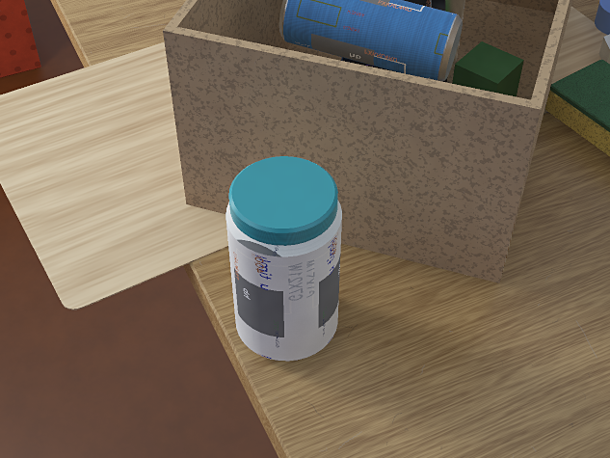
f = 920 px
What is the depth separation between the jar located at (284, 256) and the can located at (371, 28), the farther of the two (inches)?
4.8
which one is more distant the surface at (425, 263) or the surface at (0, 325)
surface at (0, 325)
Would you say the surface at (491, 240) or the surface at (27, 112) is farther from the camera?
surface at (27, 112)
